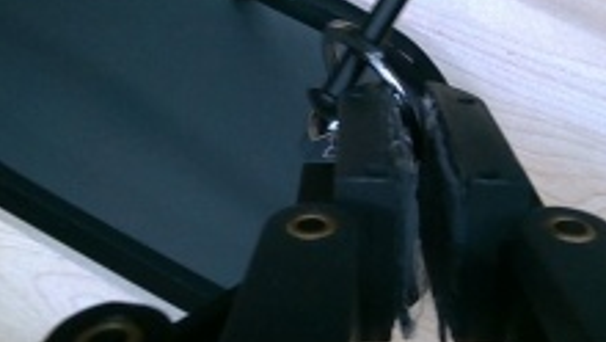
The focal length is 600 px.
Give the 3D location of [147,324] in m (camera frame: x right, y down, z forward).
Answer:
(-0.015, 0.015, 0.063)

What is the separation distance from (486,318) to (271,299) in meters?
0.035

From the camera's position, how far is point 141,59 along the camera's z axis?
30.9cm

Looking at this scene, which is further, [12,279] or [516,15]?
[12,279]

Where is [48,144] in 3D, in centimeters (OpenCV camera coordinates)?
(-12.7, -1.4, 31.2)

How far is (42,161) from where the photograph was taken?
31.2cm

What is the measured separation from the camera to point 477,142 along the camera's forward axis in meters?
0.086

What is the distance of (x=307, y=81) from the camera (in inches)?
11.73

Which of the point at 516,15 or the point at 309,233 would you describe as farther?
the point at 516,15

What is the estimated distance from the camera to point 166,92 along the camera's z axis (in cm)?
30.6

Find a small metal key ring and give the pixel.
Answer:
[359, 59]

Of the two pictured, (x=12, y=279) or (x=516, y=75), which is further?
(x=12, y=279)

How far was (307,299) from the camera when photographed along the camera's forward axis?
6.2 cm

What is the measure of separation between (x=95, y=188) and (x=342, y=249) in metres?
0.261

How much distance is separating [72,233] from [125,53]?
92 millimetres

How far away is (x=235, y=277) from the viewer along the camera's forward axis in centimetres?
29.7

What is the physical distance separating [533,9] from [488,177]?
244 mm

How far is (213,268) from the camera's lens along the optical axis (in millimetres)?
299
